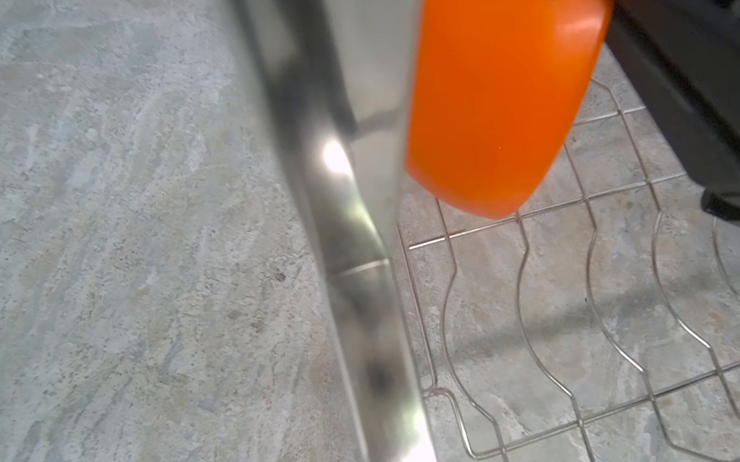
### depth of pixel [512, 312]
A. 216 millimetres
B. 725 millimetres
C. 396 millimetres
A.

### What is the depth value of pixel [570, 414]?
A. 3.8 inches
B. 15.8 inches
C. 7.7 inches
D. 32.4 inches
C.

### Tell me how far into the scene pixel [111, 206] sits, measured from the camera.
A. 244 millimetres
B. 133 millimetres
A.

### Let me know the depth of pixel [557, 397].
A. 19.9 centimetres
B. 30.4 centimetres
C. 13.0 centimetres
A.

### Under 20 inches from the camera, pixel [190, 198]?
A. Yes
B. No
A.

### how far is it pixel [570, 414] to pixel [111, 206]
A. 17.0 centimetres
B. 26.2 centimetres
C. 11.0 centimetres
B.

